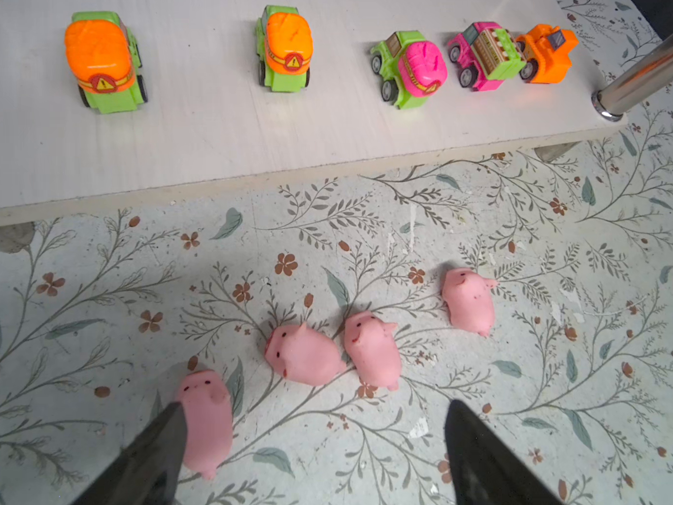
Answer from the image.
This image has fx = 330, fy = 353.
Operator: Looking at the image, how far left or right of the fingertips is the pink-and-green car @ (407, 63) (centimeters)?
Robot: right: 6.0
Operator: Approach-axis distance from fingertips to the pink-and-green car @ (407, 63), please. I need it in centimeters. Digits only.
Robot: 16.4
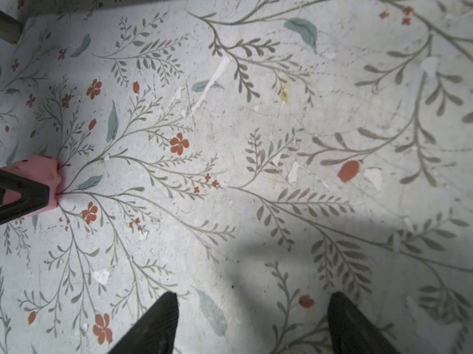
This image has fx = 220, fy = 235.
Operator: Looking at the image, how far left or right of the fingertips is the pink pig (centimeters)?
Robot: left: 15.9
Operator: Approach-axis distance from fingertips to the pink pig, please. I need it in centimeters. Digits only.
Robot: 9.0
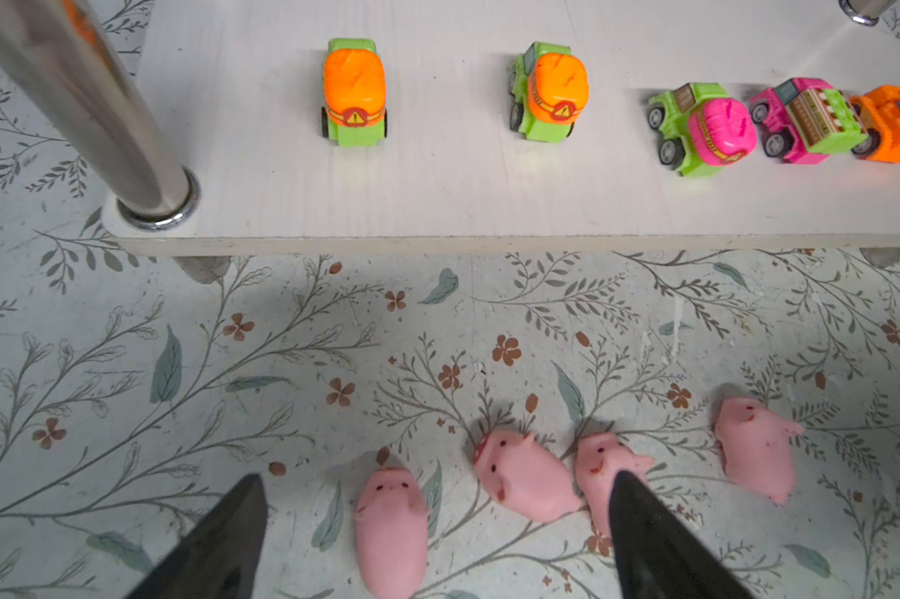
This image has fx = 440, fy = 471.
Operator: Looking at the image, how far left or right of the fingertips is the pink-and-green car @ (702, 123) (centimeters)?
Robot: right: 13.3
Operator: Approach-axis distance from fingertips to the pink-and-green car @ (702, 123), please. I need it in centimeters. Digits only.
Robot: 15.4
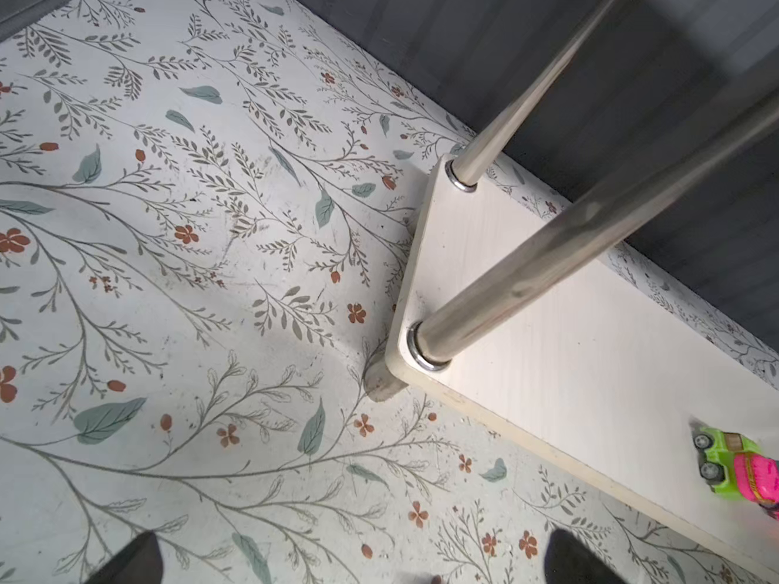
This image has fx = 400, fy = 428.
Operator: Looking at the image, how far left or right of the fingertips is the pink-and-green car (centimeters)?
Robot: right: 27.5
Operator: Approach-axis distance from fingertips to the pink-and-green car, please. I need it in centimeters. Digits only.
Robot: 14.0
